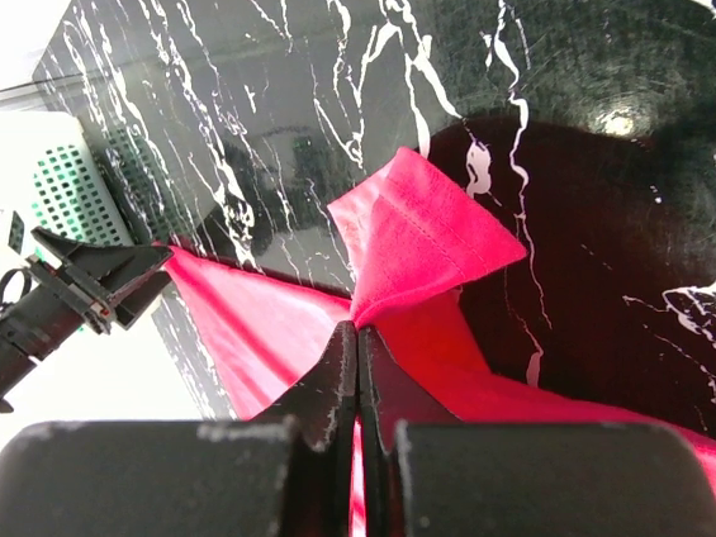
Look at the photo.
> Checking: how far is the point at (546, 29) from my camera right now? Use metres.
Close to 0.147 m.
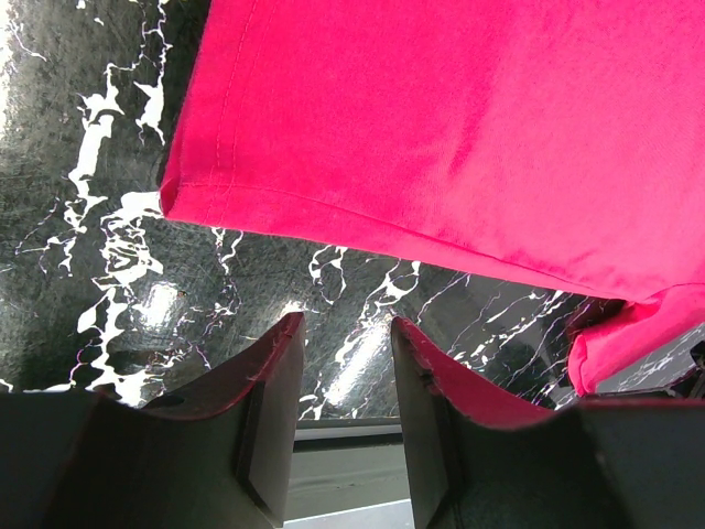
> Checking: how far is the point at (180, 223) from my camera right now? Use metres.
Close to 0.180 m.
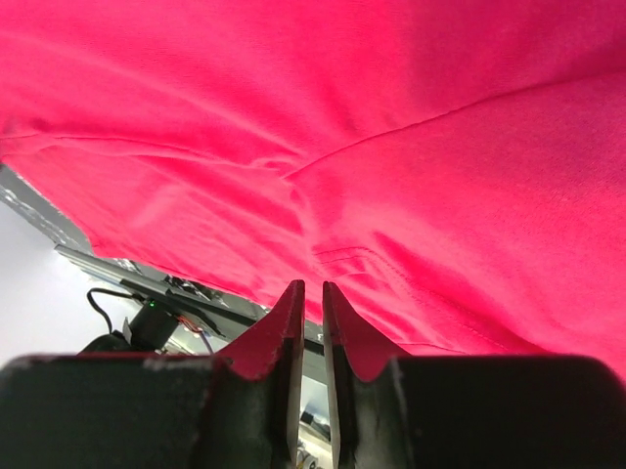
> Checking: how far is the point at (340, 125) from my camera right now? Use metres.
Close to 0.132 m.
